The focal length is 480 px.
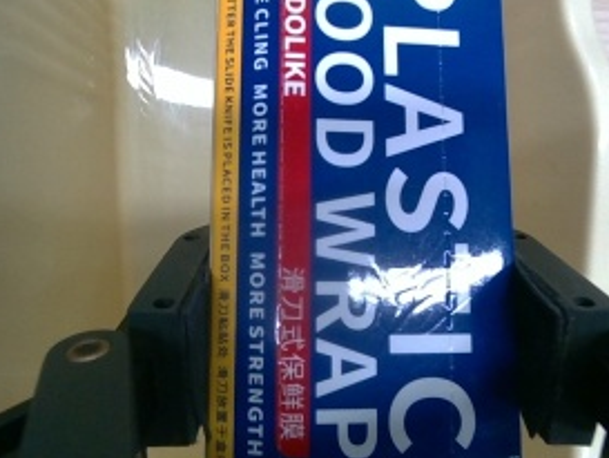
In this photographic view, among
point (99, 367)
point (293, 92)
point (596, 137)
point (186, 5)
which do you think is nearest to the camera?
point (99, 367)

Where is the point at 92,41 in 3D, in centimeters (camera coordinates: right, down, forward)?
(-9.4, -8.3, 21.1)

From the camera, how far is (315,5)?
92 millimetres

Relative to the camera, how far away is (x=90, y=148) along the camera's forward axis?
0.675ft

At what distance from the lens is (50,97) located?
0.163 m

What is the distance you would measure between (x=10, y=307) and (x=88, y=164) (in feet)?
0.282

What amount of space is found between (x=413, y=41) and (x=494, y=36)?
0.016 meters

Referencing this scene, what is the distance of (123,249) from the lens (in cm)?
24.6

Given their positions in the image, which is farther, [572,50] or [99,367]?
[572,50]

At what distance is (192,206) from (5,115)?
0.408 feet

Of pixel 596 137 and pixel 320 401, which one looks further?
pixel 596 137

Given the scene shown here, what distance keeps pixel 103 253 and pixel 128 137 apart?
6.0cm

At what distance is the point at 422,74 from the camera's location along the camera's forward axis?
0.092 metres

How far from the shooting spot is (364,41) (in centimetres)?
9.2

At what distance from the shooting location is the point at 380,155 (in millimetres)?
90

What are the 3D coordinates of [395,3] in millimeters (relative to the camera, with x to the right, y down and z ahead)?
(18, -44, 93)

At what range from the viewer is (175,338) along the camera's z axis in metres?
0.073

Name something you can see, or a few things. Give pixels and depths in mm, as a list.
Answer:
- plastic wrap box (364, 184): 89 mm
